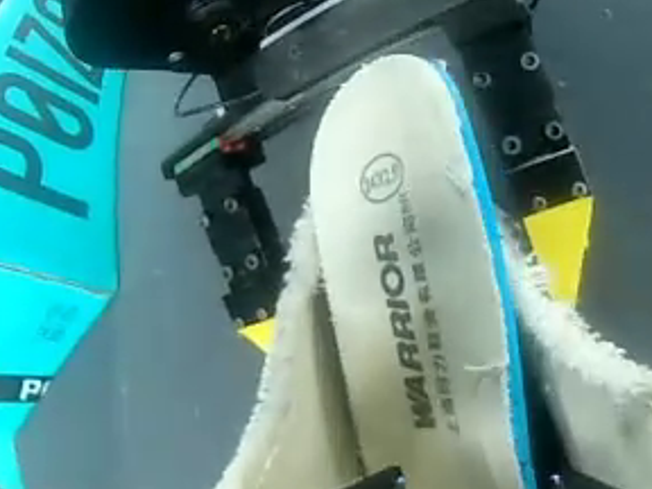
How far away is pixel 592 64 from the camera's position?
15.6cm

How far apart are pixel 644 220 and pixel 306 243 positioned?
108 millimetres

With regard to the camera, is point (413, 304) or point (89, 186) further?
point (89, 186)

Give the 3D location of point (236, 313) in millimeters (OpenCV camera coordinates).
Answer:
(-32, 23, 163)

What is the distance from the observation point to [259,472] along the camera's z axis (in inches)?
3.82

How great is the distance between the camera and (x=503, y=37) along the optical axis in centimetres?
11.4

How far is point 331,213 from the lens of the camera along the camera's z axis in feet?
0.438

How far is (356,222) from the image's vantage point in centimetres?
12.9

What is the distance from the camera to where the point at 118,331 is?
28.9cm

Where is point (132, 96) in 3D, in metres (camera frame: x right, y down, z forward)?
(-0.176, -0.129, 0.382)

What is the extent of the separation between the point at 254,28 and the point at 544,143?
0.087 m

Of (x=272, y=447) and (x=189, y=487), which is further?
(x=189, y=487)

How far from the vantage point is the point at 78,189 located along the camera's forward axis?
1.001ft

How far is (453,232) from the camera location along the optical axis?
0.110 metres

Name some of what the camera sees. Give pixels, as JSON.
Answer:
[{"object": "open teal shoebox", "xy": [21, 179]}]

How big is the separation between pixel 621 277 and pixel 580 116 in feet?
0.208

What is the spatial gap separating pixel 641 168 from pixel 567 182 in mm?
51

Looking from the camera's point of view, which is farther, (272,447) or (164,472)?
(164,472)
